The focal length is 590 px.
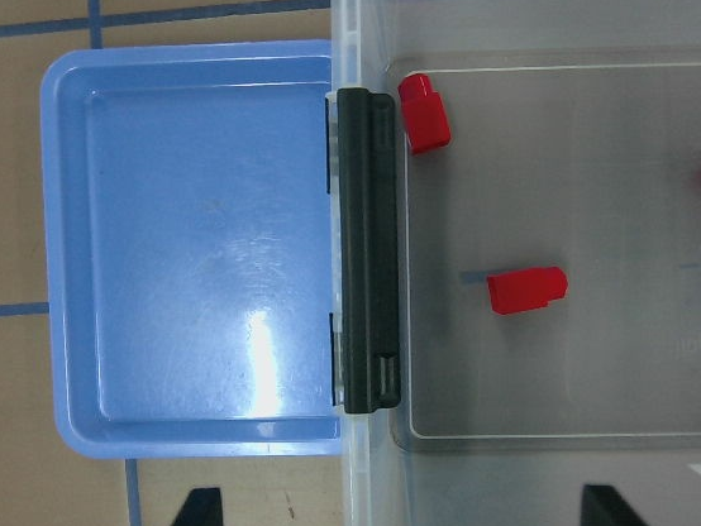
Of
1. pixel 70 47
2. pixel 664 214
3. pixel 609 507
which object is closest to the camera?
pixel 609 507

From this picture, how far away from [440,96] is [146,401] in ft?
1.194

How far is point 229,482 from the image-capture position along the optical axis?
1.664ft

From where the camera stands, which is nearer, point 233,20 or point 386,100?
point 386,100

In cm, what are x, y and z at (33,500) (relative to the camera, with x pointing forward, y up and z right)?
(51.9, -21.1, -28.2)

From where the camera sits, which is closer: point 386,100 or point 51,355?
point 386,100

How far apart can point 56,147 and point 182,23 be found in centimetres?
14.9

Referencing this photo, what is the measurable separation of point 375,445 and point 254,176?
0.869ft

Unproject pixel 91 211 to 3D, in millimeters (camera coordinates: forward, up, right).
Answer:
(511, 44, -223)

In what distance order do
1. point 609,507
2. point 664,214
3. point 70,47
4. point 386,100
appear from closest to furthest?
point 609,507, point 386,100, point 664,214, point 70,47

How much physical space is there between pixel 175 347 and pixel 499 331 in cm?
27.9

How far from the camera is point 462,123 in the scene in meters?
0.492

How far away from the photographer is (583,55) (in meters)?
0.486

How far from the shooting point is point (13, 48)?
1.700 feet

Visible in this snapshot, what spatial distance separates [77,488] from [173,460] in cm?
9.1

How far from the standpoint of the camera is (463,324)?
49.3 centimetres

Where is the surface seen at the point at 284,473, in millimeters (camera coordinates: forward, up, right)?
(504, -183, -58)

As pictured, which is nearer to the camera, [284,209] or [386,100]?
[386,100]

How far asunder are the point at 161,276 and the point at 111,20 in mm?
224

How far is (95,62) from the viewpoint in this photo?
1.606ft

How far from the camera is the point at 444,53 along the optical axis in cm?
49.3

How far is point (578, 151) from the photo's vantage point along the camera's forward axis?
48.7 cm

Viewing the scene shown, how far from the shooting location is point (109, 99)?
511 millimetres
